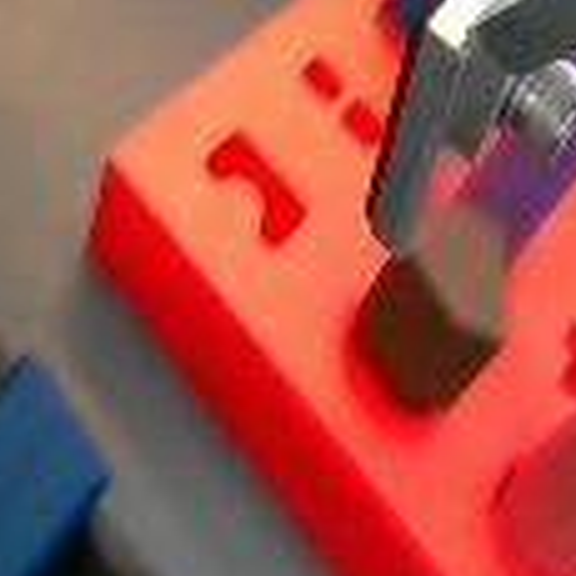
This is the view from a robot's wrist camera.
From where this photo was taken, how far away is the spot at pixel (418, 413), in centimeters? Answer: About 31.1 centimeters from the camera.
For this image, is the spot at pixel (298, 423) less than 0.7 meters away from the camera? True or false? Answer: True
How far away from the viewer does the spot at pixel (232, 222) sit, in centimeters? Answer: About 31.5 centimeters from the camera.
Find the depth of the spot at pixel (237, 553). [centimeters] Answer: The spot at pixel (237, 553) sits about 31.4 centimeters away.
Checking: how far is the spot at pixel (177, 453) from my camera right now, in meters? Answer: 0.321 meters from the camera.
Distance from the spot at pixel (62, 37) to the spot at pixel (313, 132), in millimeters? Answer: Estimated: 139 millimeters.
